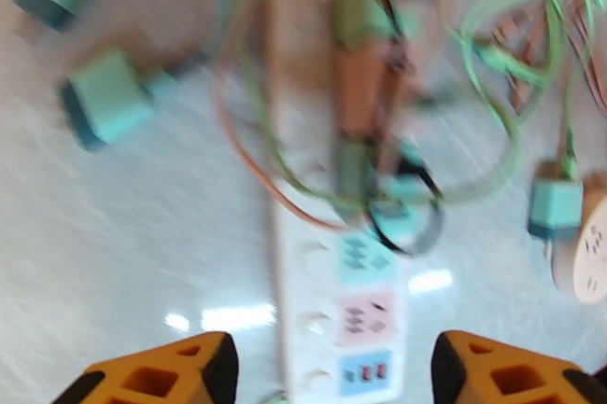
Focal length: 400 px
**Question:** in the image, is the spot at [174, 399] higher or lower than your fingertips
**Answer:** The spot at [174, 399] is lower in the image.

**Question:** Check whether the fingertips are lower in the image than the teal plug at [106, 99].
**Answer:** Yes.

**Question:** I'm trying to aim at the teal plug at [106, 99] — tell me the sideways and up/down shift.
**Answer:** You'd go 11.5 cm to the left and 2.6 cm up.

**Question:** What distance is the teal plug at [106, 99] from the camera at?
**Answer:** It's about 17.6 cm away.

